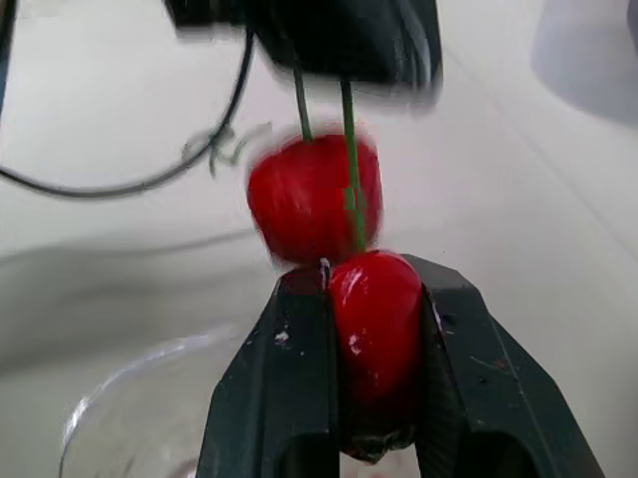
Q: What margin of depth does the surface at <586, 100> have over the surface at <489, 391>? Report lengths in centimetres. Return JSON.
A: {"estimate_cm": 35.1}
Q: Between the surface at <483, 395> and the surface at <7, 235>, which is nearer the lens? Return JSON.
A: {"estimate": "surface at <483, 395>"}
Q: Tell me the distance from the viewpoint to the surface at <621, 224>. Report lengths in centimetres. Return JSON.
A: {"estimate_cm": 33.8}
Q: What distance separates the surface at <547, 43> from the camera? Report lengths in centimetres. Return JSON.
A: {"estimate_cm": 43.0}
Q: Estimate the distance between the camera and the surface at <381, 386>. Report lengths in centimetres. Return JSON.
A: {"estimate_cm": 7.2}
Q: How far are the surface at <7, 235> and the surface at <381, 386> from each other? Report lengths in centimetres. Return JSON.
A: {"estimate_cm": 34.5}
